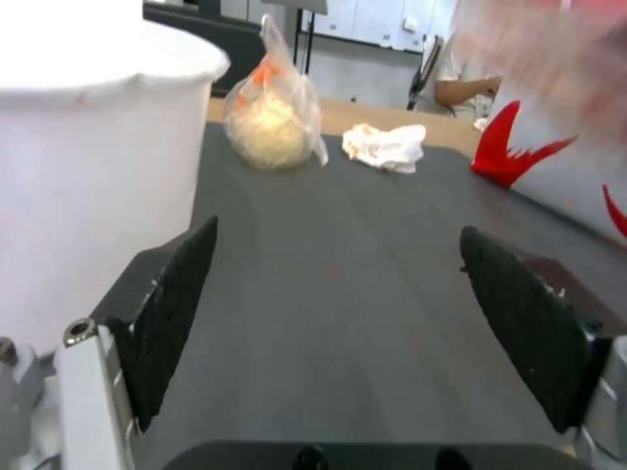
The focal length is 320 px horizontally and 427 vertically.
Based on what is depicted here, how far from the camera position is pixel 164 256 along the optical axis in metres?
0.095

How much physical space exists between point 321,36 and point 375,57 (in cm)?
60.1

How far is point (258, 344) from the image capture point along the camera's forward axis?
0.157 metres

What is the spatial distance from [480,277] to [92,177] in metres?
0.141

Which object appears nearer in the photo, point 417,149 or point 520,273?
point 520,273

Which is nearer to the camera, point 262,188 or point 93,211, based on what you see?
point 93,211

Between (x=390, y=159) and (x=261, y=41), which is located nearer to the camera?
(x=390, y=159)

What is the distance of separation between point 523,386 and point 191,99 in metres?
0.198

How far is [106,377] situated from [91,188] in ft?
0.221

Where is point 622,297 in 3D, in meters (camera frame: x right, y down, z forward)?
(0.254, 0.038, 0.257)

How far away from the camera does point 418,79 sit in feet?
6.927

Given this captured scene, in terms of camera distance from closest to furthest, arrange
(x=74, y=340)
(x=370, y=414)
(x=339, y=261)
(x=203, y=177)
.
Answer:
(x=74, y=340)
(x=370, y=414)
(x=339, y=261)
(x=203, y=177)

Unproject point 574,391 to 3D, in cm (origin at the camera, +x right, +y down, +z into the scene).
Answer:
(6.4, 2.9, 7.6)

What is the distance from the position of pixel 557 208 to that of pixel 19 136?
0.488 m

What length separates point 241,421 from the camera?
12.7 centimetres

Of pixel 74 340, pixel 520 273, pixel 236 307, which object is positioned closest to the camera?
pixel 74 340

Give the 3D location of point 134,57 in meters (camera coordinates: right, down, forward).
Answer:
(-0.125, -0.093, 0.218)

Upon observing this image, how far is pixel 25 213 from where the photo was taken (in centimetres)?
9.8

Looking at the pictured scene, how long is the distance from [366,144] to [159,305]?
34.4cm

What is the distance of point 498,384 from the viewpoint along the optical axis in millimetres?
162

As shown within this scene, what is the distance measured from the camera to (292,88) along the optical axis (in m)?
0.317

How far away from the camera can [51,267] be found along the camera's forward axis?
0.366 ft

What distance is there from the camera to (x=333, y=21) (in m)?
2.582
